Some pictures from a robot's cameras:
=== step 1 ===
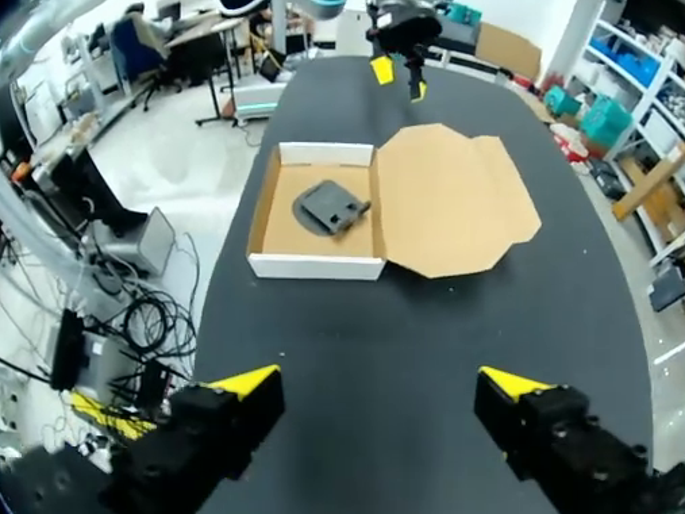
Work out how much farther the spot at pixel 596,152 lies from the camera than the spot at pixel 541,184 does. 129.5 cm
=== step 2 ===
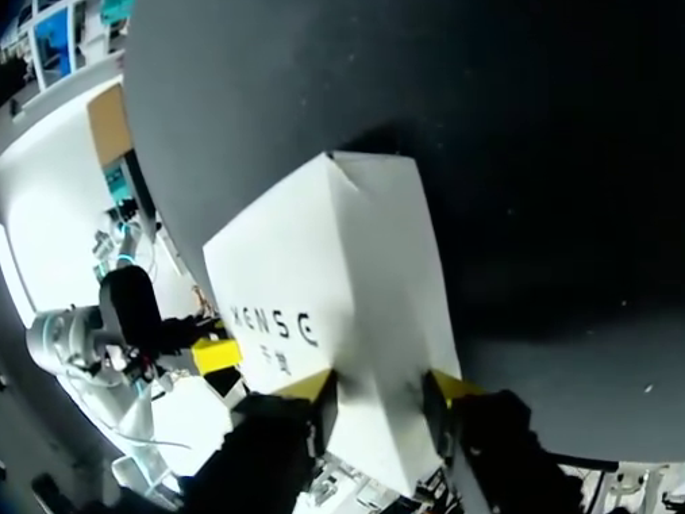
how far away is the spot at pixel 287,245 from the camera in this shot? 10.7 cm
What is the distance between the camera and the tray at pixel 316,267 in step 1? 30.4 cm
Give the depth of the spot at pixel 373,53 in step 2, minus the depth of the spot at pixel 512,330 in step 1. -21.1 cm
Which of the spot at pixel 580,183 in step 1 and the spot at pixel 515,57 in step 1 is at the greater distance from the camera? the spot at pixel 515,57 in step 1
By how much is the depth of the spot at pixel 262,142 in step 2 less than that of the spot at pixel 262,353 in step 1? 12.0 cm
